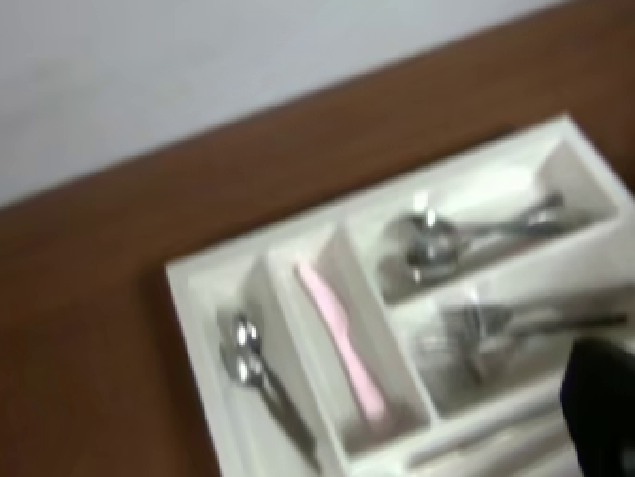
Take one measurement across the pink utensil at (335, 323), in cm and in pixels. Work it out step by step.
True size ≈ 16.2 cm
Edges: (308, 265), (383, 423)
Size in the image = √((383 - 308)² + (423 - 265)²) = 175 px
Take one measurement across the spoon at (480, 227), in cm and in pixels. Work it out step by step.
True size ≈ 17.6 cm
Edges: (405, 253), (564, 200)
Size in the image = √((564 - 405)² + (253 - 200)²) = 168 px
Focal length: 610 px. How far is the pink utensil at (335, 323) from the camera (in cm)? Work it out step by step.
Depth = focal length · true size / size in the image = 610 · 16.2 / 175 = 56.5 cm
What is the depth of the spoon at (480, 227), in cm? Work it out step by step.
Depth = focal length · true size / size in the image = 610 · 17.6 / 168 = 63.9 cm
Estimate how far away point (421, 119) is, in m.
0.71
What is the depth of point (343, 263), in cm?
59.7
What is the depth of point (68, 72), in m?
0.60
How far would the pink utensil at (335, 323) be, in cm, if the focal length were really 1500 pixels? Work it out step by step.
Depth = focal length · true size / size in the image = 1500 · 16.2 / 175 = 138.9 cm
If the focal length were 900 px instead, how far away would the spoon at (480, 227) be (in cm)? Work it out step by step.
Depth = focal length · true size / size in the image = 900 · 17.6 / 168 = 94.3 cm
